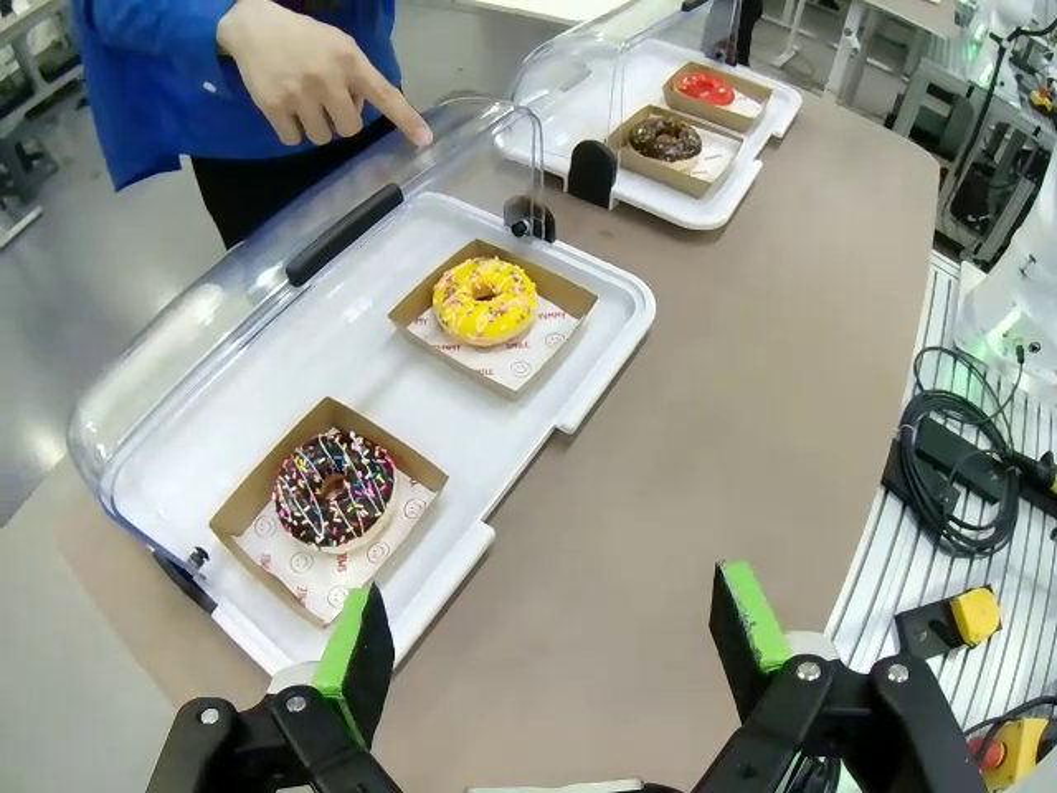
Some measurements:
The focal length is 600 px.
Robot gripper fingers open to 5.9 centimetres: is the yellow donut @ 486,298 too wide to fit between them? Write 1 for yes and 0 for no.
1
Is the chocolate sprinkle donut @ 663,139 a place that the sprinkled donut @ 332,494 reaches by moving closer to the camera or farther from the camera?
farther
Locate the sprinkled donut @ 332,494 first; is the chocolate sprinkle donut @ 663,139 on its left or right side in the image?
right
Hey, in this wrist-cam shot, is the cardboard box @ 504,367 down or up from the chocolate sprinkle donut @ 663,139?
down
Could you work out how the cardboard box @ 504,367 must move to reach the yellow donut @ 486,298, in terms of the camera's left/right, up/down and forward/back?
left by 1.9 centimetres / up by 6.8 centimetres / forward by 3.8 centimetres
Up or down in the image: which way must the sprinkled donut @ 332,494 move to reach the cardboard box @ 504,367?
up
